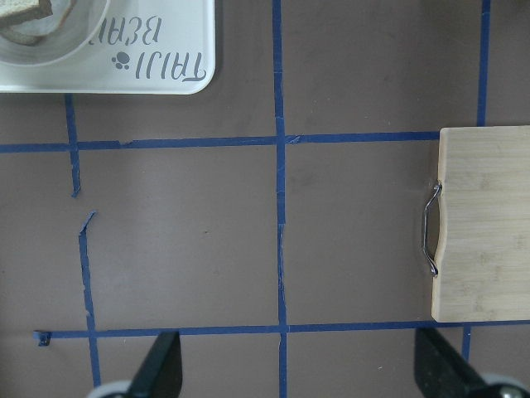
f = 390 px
the bread @ 10,16 sideways distance from gripper = left by 275 millimetres
vertical error from the tool axis to the bread @ 10,16, wrist view = up by 217 millimetres
jaw tips to the bread @ 10,16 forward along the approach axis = 255 millimetres
